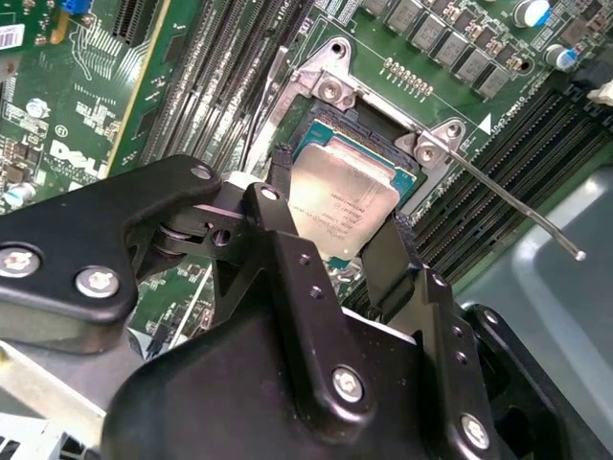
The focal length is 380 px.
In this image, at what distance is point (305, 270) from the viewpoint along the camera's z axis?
0.269 ft

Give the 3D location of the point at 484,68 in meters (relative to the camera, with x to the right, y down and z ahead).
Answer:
(0.064, -0.057, 0.134)

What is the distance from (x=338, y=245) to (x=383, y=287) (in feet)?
0.09

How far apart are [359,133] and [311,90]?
0.97 inches

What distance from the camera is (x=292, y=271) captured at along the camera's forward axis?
7.9 centimetres

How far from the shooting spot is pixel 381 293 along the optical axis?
0.441ft

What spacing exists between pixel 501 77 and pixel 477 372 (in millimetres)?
105

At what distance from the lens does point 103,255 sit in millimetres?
66

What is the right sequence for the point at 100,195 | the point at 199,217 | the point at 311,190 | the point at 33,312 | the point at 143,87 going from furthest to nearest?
1. the point at 311,190
2. the point at 143,87
3. the point at 199,217
4. the point at 100,195
5. the point at 33,312

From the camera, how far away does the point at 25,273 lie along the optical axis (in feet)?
0.18

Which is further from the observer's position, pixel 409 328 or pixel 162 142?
pixel 162 142

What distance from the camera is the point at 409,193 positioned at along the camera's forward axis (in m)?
0.17

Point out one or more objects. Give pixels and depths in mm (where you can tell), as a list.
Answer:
- thin metal lever (517, 205)
- cpu (345, 201): 145 mm

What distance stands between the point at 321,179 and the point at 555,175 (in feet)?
0.33

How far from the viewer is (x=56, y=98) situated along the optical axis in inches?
5.99

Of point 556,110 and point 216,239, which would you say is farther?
point 556,110

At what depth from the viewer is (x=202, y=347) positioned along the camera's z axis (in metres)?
0.06

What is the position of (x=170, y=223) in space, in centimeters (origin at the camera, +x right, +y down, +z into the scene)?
(-3.4, -0.1, 9.8)
